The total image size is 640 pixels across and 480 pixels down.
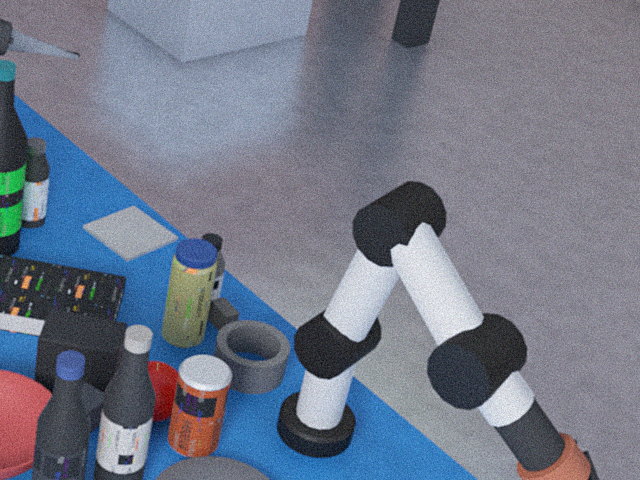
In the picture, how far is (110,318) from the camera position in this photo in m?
1.81

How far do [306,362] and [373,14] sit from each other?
129.89 inches

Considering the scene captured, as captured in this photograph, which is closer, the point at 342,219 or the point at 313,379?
the point at 313,379

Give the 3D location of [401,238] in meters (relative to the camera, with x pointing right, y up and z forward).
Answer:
(0.092, 0.002, 1.473)

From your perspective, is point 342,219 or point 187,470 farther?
point 342,219

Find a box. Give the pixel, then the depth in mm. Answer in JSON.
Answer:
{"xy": [82, 339], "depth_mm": 1664}

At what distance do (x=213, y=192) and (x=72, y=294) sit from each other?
68.72 inches

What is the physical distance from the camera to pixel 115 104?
12.679 ft

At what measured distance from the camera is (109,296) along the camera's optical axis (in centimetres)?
184.7

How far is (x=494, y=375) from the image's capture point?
1.37 meters

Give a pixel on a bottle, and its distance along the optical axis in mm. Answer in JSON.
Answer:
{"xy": [127, 412], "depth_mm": 1500}

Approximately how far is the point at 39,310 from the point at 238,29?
259.5 cm

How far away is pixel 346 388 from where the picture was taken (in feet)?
5.48

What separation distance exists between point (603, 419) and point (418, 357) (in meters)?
0.46

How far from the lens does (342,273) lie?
11.038ft

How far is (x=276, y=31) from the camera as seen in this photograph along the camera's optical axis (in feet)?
14.43

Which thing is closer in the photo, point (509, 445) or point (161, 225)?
point (509, 445)

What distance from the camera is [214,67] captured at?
4185mm

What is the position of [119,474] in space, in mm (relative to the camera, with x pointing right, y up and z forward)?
(-239, -280, 1554)
